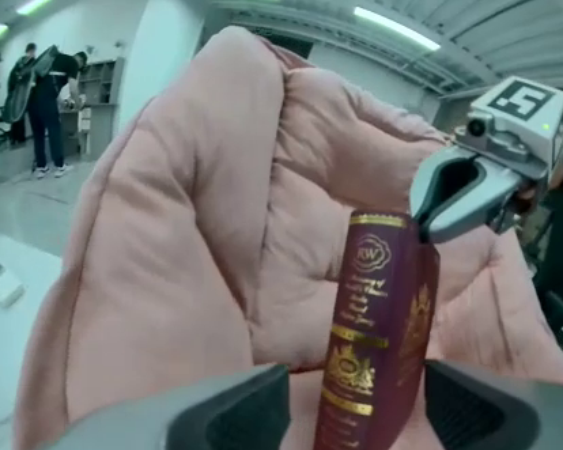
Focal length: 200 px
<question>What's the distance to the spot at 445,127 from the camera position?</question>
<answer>Approx. 3.046 metres</answer>
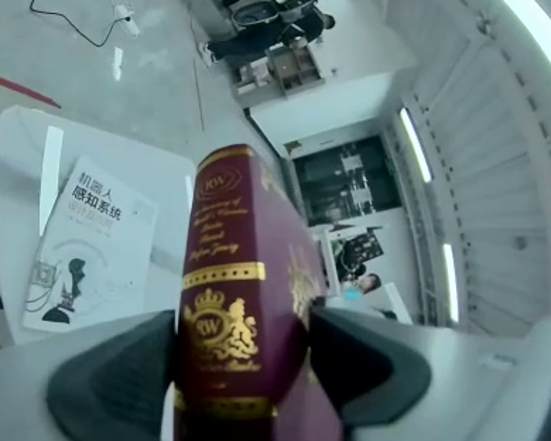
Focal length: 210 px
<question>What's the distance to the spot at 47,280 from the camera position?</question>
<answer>Approx. 0.176 metres</answer>
